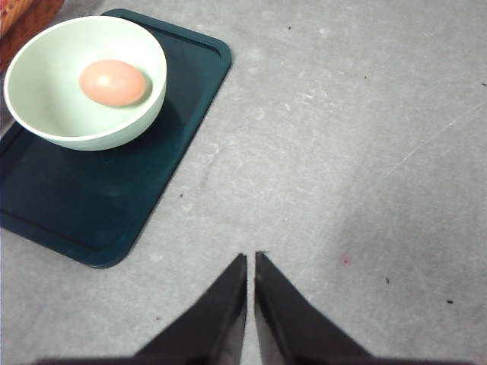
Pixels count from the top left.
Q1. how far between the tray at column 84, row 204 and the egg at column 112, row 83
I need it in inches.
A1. 4.5 inches

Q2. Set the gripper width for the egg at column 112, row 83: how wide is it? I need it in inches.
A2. 2.3 inches

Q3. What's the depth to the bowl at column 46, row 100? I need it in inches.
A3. 12.6 inches

